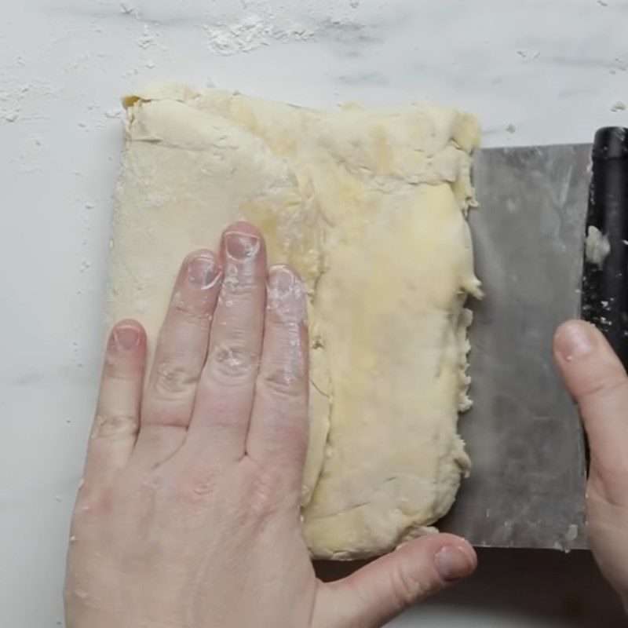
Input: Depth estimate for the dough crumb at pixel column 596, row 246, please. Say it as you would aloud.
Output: Fifty-one centimetres.
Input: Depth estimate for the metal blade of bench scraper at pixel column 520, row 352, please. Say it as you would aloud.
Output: Fifty-four centimetres.
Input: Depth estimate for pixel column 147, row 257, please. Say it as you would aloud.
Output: Fifty-four centimetres.
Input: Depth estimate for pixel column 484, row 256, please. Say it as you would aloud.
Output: Fifty-four centimetres.
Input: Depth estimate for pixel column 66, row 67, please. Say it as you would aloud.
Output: Sixty centimetres.
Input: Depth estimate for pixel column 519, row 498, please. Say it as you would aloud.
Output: Fifty-four centimetres.
